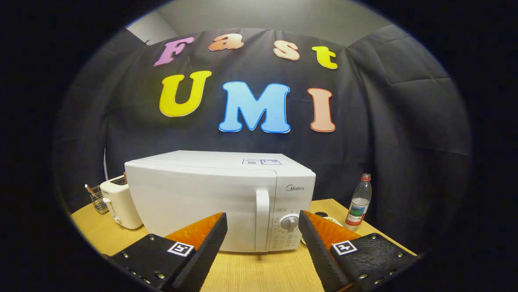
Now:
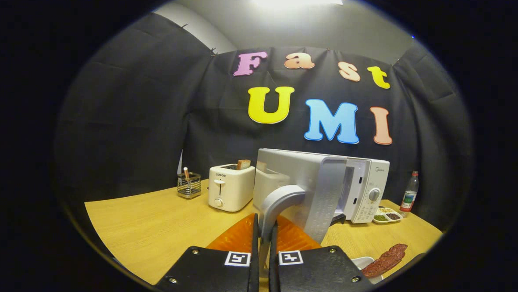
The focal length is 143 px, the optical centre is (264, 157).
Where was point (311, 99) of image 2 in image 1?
[230, 82]
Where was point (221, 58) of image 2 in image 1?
[150, 49]
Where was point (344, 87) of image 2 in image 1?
[276, 66]
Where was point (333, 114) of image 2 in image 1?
[257, 98]
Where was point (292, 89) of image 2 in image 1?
[209, 73]
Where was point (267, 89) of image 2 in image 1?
[182, 76]
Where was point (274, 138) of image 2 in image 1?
[186, 134]
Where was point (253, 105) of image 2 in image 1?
[165, 97]
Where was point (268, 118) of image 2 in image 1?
[179, 110]
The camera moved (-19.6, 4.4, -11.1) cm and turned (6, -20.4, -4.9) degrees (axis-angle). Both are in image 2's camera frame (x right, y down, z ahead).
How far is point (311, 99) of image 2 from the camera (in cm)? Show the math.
Same point in image 1: (230, 82)
Lens distortion: too large to triangulate
Depth ~ 79.1 cm
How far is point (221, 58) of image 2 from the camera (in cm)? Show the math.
Same point in image 1: (150, 49)
Lens distortion: too large to triangulate
Depth ~ 93.5 cm
